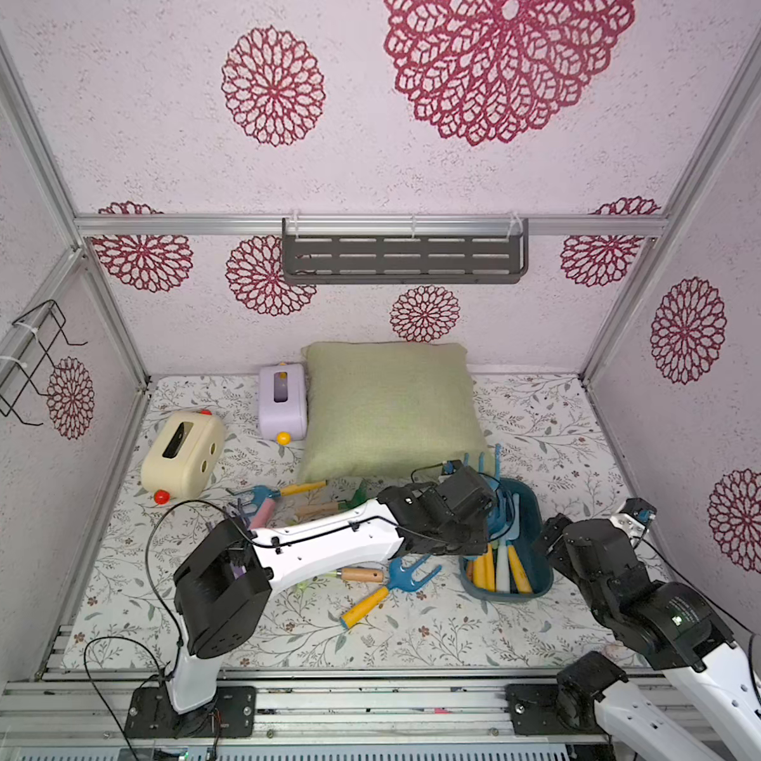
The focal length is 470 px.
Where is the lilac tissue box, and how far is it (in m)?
(283, 385), 1.085 m
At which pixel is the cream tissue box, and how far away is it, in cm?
(184, 457), 95.9 cm
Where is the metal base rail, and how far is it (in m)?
(443, 715), 0.763 m
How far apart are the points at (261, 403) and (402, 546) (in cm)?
58.4
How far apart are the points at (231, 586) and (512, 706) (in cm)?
56.6
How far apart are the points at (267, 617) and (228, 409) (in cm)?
52.4
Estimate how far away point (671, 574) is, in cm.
95.5
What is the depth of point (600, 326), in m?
1.172
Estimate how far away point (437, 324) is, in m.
1.182
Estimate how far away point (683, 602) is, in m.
0.489
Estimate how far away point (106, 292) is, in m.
1.055
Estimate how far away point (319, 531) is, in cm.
52.1
